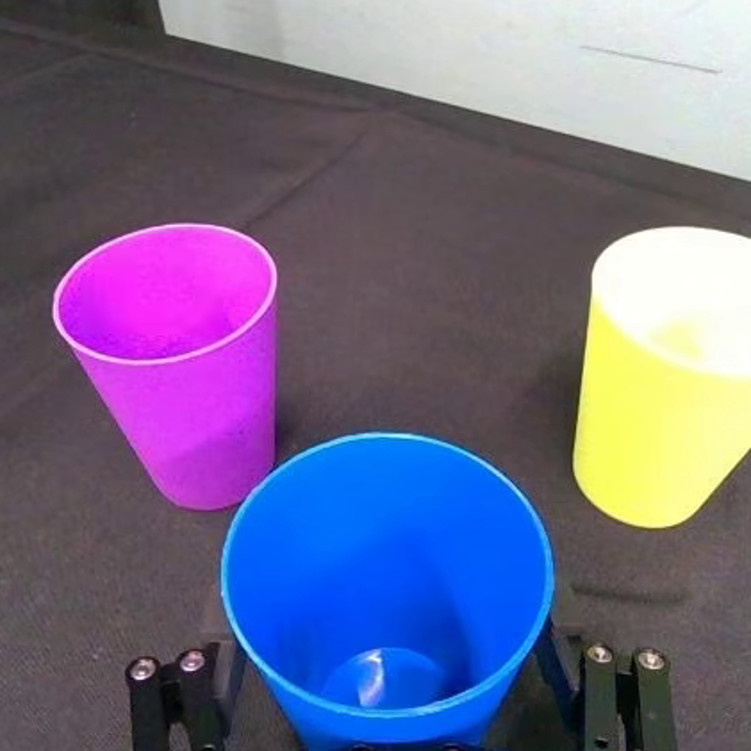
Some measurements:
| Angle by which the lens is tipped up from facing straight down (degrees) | 45 |
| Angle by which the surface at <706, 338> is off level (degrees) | 84 |
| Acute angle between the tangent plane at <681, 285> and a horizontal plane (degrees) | 85 |
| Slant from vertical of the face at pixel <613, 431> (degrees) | 7 |
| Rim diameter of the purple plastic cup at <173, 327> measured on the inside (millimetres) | 59 |
